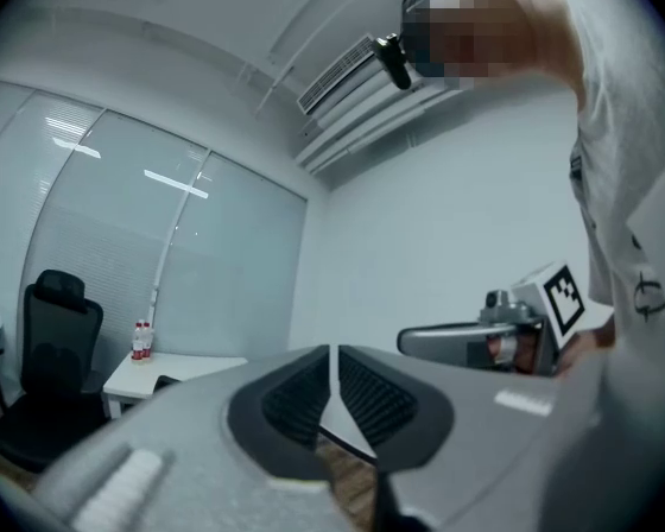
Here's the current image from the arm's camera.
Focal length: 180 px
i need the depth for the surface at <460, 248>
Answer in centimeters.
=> Maybe 91.6 centimeters.
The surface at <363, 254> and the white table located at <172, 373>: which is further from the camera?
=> I'd go with the surface at <363, 254>.
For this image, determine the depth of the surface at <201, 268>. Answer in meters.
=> Looks like 1.051 meters.
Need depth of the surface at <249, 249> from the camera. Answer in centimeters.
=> It's about 131.0 centimeters away.
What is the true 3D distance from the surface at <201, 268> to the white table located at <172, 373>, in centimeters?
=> Somewhere around 68.4 centimeters.
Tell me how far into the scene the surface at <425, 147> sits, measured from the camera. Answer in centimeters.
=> Depth: 120.9 centimeters.
